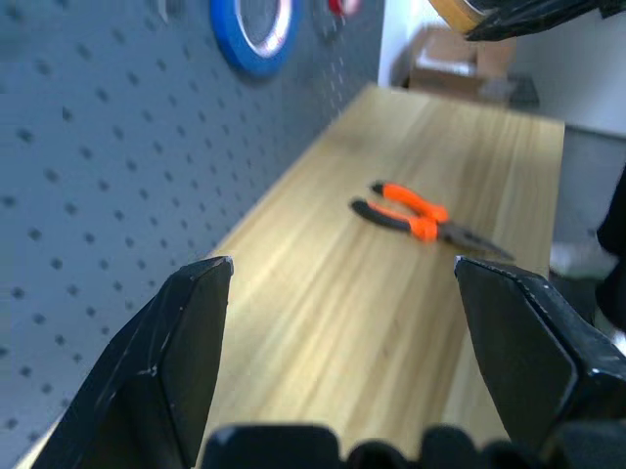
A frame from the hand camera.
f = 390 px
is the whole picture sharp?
no, the image looks soft and the background is blurry.
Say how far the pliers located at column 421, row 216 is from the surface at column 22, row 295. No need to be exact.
333mm
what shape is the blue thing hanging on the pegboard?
a round ring
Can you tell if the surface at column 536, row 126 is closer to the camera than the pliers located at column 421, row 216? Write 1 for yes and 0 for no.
0
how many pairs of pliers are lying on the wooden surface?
just one
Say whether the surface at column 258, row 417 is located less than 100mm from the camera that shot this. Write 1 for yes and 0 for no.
0
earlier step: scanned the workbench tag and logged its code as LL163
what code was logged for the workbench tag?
LL163
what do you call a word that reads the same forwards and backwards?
a palindrome
